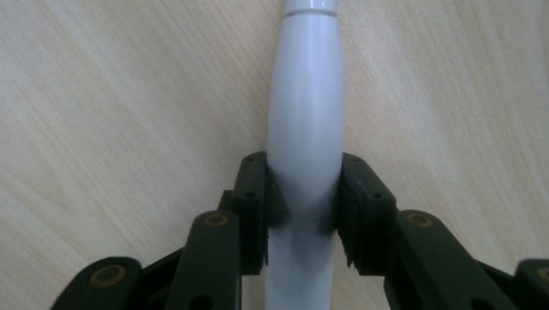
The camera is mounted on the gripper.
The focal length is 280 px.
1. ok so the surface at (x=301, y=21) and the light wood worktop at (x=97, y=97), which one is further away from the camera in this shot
The light wood worktop at (x=97, y=97) is the farther one.
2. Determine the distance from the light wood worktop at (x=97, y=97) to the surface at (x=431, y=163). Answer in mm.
The distance is about 134 millimeters.
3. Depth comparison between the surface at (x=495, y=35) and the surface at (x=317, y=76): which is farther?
The surface at (x=495, y=35) is farther.
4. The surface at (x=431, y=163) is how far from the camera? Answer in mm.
Maybe 114 millimeters.
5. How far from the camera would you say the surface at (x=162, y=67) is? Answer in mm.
I'd estimate 103 millimeters.
